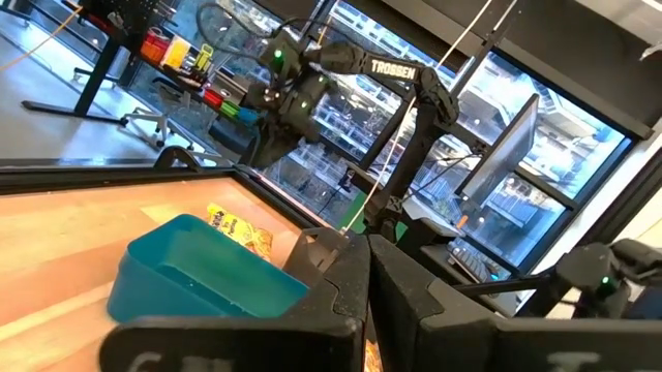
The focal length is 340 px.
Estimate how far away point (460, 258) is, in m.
1.184
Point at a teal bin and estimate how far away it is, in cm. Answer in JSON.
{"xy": [189, 274], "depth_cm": 40.0}
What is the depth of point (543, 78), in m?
2.946
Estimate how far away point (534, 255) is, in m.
3.293
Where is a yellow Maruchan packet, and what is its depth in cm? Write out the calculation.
Location: (251, 237)
Edge pixels: (208, 214), (270, 247)
Apparent size = sqrt((270 - 208)^2 + (247 - 214)^2) = 70 px
True size: about 10.5 cm
Depth = focal length * true size / apparent size = 340 * 10.5 / 70 = 51.0 cm
